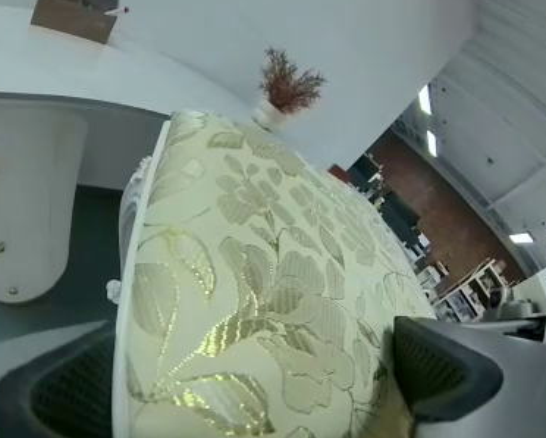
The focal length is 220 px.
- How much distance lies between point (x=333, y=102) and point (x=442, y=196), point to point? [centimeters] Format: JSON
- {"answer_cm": 525.9}
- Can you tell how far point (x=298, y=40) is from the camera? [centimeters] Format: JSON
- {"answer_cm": 82.3}
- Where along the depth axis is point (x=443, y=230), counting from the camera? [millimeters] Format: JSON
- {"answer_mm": 4728}
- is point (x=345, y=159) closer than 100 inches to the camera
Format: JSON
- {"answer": true}
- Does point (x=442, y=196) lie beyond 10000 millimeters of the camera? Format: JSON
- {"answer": false}
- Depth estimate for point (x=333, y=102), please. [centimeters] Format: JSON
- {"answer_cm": 123.3}
